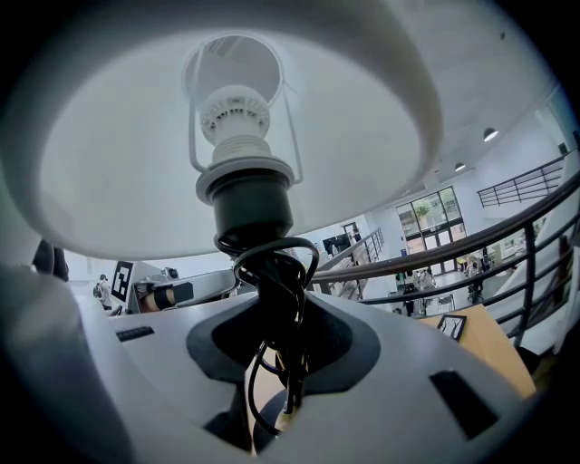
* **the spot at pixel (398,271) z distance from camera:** 62.8 cm
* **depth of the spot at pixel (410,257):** 59.5 cm
